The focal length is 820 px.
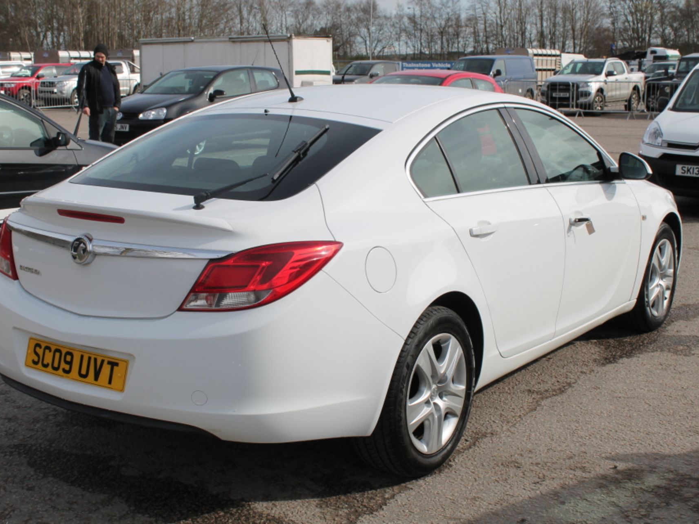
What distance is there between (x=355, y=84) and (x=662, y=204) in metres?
2.16

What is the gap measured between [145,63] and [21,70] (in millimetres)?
13046

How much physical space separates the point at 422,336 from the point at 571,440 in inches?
40.1

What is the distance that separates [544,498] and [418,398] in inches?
23.3

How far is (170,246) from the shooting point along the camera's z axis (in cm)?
274

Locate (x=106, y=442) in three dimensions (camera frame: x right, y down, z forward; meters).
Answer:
(-1.06, 0.79, 3.55)

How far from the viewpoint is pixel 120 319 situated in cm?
281

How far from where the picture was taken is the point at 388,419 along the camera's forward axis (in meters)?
2.99

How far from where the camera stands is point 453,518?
290 cm

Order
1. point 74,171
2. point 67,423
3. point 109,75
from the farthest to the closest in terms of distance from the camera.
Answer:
point 109,75 → point 74,171 → point 67,423

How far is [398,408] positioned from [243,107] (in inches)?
66.5

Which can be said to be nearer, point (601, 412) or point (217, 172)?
point (217, 172)

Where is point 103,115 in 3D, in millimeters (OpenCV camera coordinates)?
(-3925, -2329, 12993)

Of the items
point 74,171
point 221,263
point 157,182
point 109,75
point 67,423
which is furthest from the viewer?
point 109,75

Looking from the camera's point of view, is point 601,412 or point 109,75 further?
point 109,75

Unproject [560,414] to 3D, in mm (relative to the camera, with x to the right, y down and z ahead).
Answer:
(998, 724, 3883)

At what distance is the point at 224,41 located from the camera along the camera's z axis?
27.1 metres

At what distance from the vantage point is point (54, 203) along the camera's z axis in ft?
10.1

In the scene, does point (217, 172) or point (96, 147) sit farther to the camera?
point (96, 147)

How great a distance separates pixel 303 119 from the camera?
3527 mm

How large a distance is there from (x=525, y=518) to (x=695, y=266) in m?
4.93

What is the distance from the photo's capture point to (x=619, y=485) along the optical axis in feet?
10.4

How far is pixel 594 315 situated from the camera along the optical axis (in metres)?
4.43
